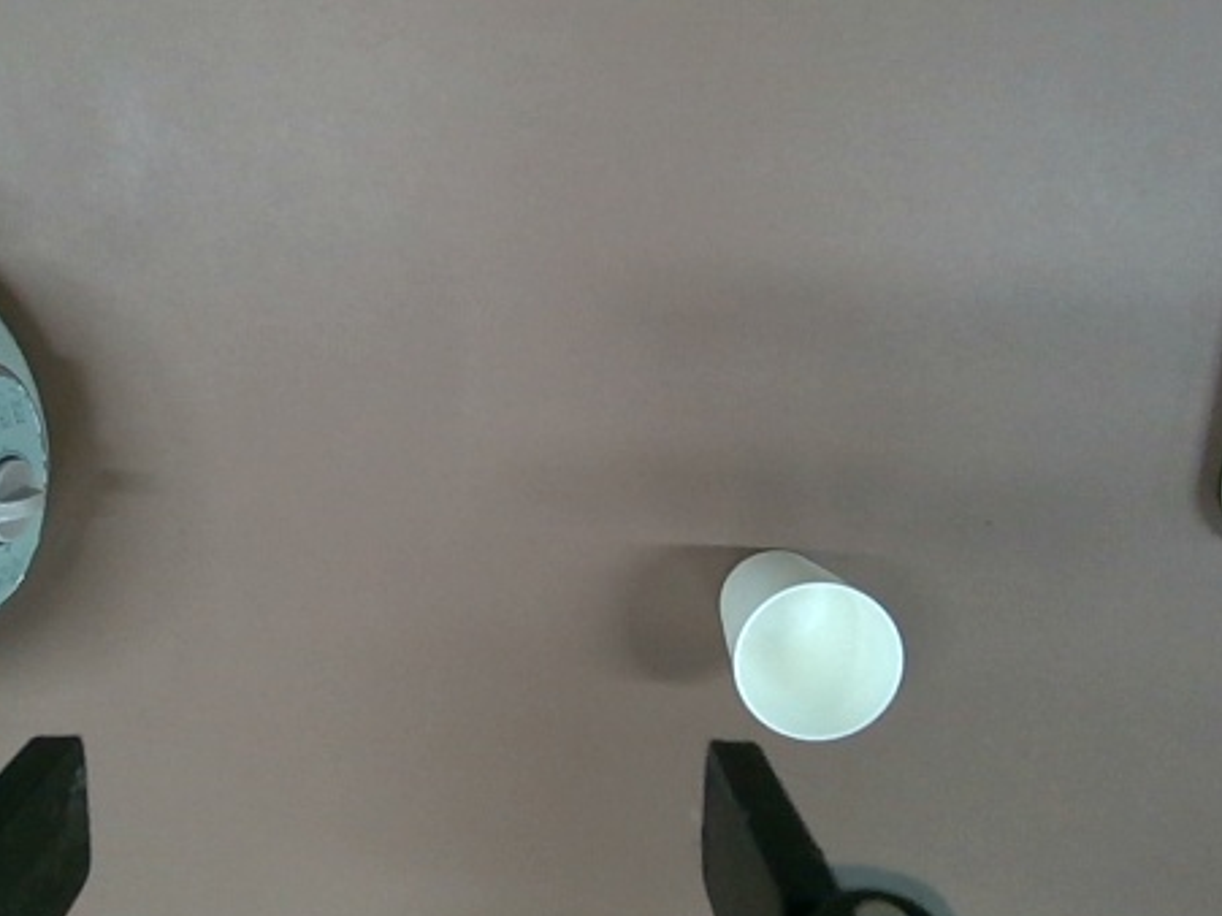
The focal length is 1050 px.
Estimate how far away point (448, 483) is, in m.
0.557
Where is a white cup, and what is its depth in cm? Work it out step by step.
Pixel: (816, 651)
Opposite edges: (722, 602), (888, 704)
Size in the image = sqrt((888 - 722)**2 + (704 - 602)**2) = 195 px
Real size ~ 8.6 cm
Depth = focal length * real size / size in the image = 1050 * 8.6 / 195 = 46.3 cm
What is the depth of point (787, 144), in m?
0.523
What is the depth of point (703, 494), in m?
0.553
